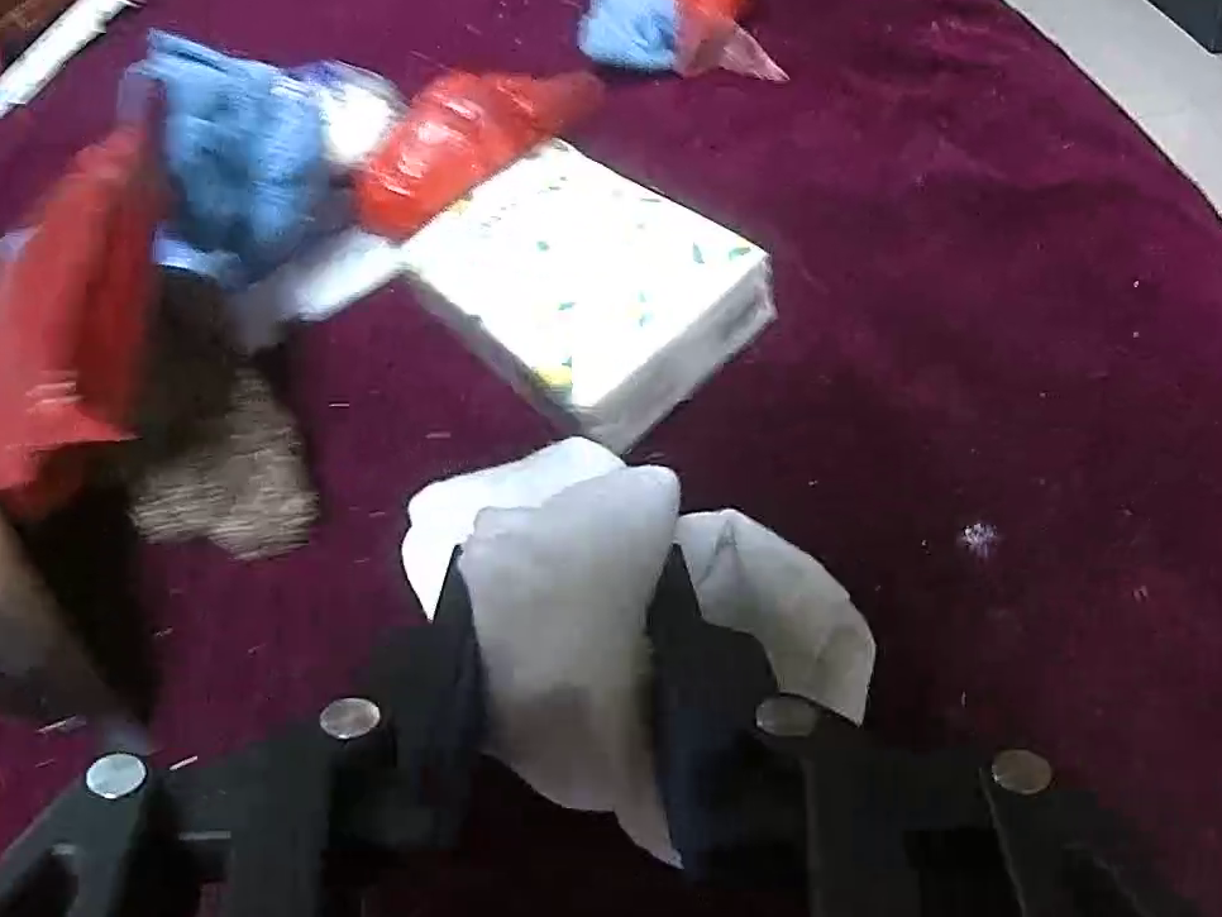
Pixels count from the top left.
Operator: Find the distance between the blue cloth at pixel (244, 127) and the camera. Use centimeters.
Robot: About 16 centimeters.
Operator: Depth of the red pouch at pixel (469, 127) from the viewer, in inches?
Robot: About 7 inches.
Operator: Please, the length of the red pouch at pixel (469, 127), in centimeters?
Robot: About 6 centimeters.
